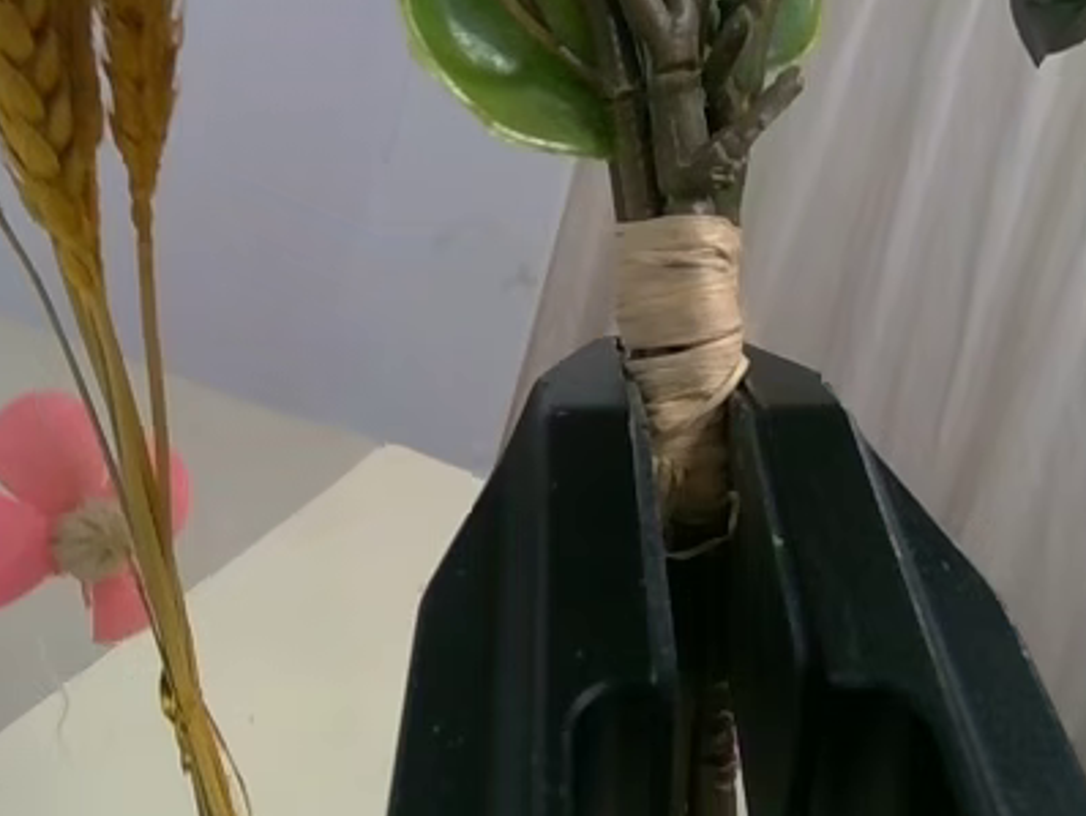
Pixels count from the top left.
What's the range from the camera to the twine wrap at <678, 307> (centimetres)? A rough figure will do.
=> 9 centimetres
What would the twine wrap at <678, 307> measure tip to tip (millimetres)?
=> 25 millimetres
